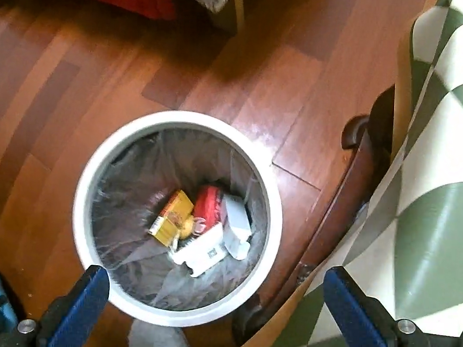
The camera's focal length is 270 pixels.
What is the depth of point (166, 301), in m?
0.326
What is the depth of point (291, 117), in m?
0.589
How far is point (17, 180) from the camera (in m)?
0.658
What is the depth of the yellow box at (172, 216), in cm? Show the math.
True span ≈ 9.9 cm
Edge pixels: (157, 239), (187, 197)
Span in pixels = sqrt((187 - 157)^2 + (239 - 197)^2) = 52 px
Depth = focal length * true span / span in pixels = 270 * 9.9 / 52 = 51.4 cm
